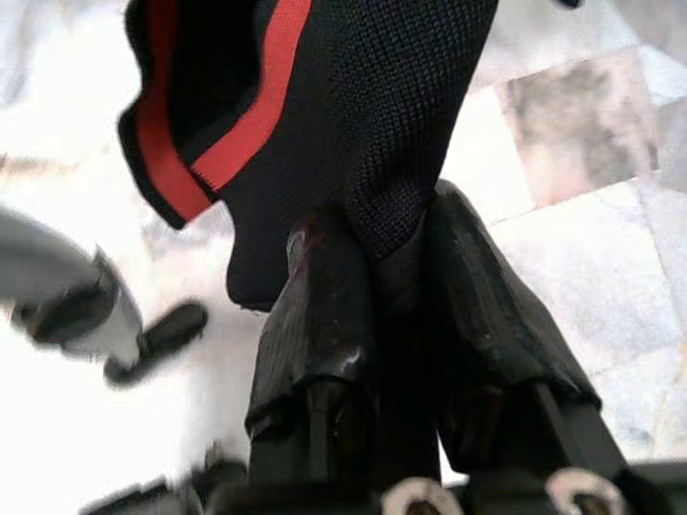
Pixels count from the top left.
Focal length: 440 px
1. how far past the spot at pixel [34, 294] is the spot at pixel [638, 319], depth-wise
Around 43.4 centimeters
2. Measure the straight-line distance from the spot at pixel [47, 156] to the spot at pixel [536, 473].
Around 104.0 centimeters
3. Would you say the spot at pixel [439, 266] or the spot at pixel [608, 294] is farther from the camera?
The spot at pixel [608, 294]
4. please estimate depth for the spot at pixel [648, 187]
Around 88.5 centimeters
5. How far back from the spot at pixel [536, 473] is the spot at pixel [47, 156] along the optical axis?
Around 80.2 centimeters
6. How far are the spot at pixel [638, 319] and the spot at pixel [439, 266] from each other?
Around 90.9 centimeters
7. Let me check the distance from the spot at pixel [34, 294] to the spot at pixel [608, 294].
Around 87.7 centimeters
